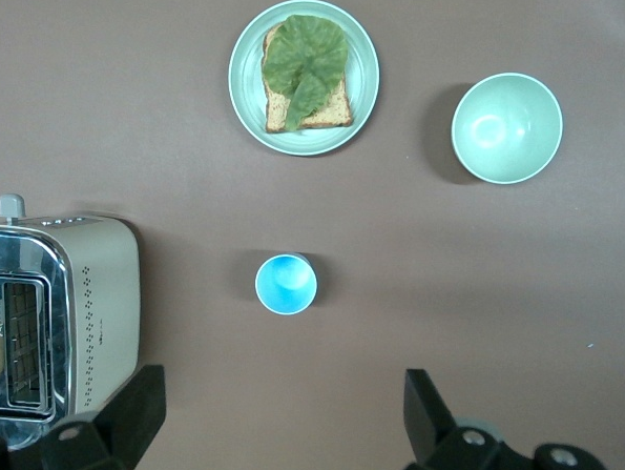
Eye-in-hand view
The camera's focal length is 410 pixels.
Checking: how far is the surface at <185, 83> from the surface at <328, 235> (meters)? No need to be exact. 0.29 meters
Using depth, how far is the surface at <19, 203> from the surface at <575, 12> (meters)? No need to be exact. 0.73 meters
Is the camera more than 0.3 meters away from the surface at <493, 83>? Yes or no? yes
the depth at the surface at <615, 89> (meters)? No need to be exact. 0.54 meters
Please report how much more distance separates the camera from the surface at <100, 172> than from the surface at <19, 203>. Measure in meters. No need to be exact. 0.12 meters
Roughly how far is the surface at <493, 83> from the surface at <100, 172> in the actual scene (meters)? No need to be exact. 0.55 meters
